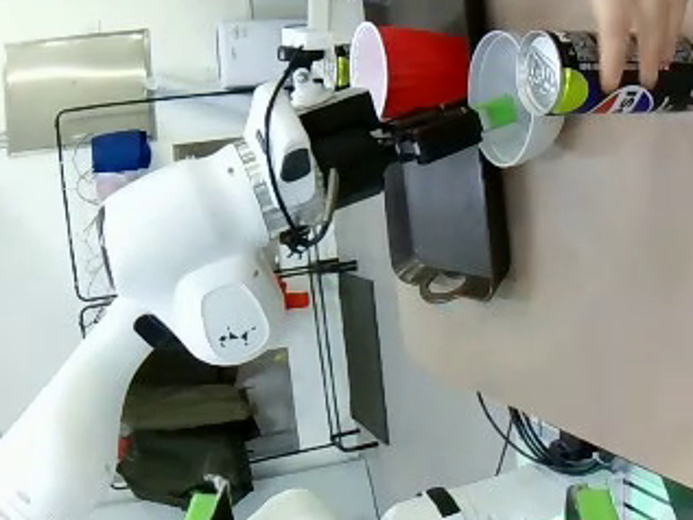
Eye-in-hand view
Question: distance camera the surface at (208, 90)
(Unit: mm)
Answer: 3867 millimetres

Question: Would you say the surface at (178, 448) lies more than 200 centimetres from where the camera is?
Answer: yes

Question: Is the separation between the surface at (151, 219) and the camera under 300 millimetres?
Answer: no

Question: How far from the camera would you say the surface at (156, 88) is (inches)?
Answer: 150.2 inches

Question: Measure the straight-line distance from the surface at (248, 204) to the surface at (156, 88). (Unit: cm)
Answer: 344.3 centimetres

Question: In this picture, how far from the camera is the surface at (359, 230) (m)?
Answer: 3.966 metres

